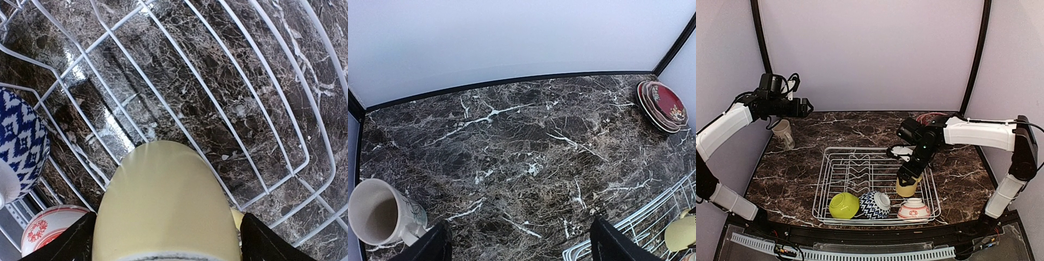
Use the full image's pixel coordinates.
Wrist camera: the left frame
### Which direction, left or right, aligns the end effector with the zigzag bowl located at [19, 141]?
Looks like left.

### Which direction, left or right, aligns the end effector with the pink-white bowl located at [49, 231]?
Looks like left.

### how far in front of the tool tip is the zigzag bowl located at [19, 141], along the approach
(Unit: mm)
Something like 23 mm.

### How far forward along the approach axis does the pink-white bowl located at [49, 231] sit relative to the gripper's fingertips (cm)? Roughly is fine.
1 cm from the fingertips.

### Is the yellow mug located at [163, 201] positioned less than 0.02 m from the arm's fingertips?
Nope.

